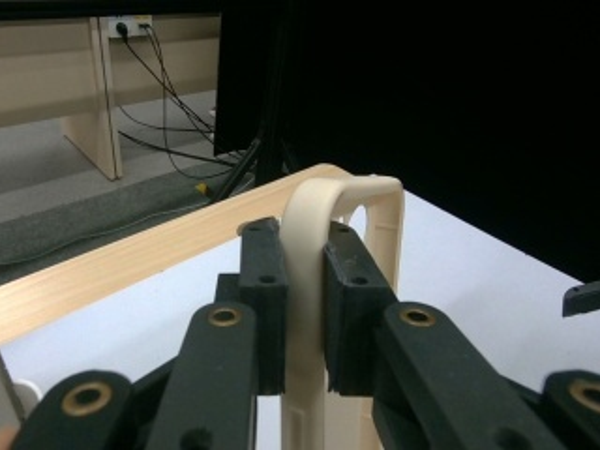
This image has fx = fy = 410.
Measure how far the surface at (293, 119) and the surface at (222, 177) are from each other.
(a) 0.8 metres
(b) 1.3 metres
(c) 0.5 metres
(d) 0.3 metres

(c)

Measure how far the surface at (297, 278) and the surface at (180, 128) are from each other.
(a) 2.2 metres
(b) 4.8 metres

(a)

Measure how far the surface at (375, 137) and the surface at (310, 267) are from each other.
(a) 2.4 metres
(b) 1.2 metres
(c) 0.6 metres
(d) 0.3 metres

(b)

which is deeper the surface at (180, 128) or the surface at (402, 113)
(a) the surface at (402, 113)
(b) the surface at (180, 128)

(b)

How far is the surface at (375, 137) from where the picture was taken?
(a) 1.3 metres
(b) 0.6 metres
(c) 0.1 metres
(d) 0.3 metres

(a)

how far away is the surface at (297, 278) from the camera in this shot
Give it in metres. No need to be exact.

0.1 metres

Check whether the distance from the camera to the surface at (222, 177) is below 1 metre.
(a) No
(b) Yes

(a)

